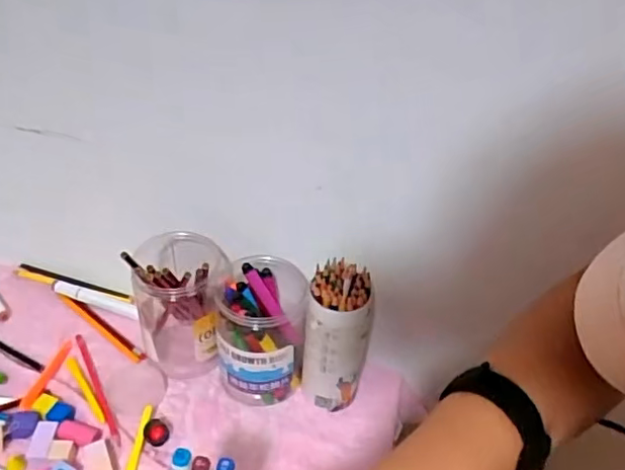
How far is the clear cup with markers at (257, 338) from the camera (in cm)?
65.5
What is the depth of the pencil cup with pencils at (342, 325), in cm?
62.6
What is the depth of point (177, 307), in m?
0.623
